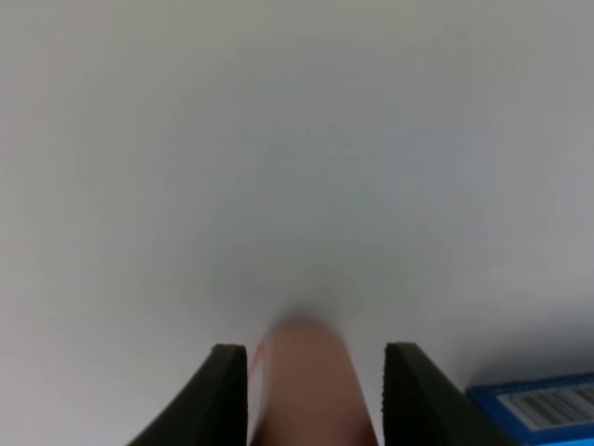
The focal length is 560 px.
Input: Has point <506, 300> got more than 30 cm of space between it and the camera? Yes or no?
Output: no
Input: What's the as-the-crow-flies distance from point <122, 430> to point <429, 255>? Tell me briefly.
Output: 11.4 cm or so.
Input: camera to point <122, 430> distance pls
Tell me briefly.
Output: Around 18.3 cm.
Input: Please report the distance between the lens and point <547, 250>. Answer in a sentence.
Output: It's roughly 18.5 cm from the lens.
